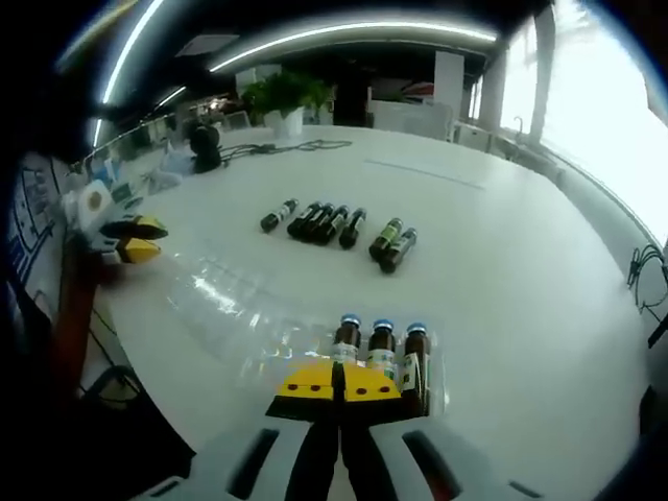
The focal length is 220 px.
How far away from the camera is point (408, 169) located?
0.477 metres

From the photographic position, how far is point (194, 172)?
1.730 feet

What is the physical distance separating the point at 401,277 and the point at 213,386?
19.4 centimetres

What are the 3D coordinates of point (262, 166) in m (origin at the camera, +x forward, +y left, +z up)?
(0.501, 0.209, 0.230)

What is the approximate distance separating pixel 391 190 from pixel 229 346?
0.342 m

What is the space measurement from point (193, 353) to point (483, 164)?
887mm

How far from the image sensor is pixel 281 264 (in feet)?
0.740

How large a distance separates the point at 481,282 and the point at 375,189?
9.59 inches

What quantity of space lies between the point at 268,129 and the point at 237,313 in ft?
4.074

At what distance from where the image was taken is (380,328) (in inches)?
5.66

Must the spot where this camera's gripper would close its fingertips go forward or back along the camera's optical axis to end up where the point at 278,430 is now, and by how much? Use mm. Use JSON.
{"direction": "back", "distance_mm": 75}

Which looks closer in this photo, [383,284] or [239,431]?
[239,431]

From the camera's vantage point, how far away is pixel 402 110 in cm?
117.8

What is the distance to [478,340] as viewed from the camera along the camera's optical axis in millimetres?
153

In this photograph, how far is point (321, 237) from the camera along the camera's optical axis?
250mm

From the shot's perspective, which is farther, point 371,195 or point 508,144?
point 508,144

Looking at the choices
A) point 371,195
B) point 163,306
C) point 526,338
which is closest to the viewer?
point 526,338

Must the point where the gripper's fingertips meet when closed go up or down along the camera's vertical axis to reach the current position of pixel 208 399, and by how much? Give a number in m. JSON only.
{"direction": "down", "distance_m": 0.048}

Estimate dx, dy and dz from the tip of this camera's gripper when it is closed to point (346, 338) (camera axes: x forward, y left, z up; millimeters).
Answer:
(8, 10, 2)

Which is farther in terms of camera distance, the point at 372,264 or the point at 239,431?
the point at 372,264

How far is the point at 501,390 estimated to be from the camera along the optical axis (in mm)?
114

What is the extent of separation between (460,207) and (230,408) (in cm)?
40.8

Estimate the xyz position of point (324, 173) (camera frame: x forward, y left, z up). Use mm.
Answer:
(439, 43, 174)

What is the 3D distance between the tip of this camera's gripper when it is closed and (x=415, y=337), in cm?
3.5

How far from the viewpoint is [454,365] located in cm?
13.9

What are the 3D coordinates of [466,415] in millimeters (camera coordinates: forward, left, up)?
(106, -85, -111)

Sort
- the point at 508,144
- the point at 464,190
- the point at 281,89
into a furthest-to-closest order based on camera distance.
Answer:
the point at 508,144
the point at 281,89
the point at 464,190
